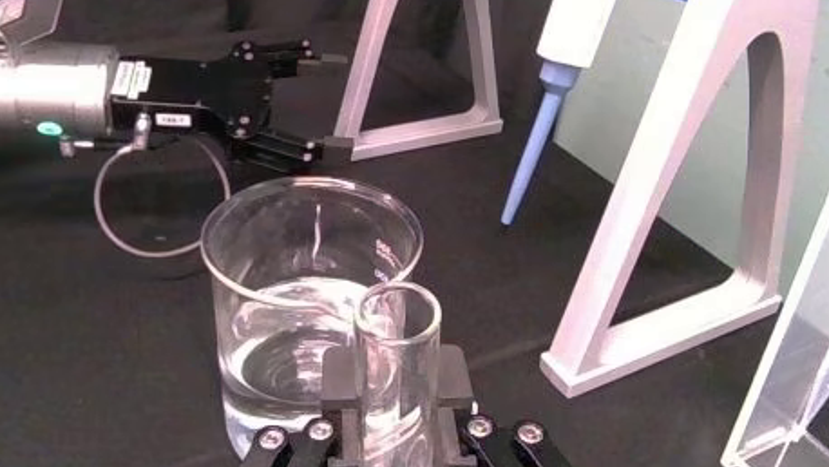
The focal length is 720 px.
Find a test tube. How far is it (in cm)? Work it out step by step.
Pixel: (399, 312)
Endpoints: (361, 398), (435, 398)
Span in the image = 435 - 361 = 74 px
Physical span ~ 1.4 cm
Depth = focal length * physical span / span in the image = 720 * 1.4 / 74 = 13.6 cm
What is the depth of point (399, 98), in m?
0.732
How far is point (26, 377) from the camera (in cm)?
38.8
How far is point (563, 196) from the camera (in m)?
0.570
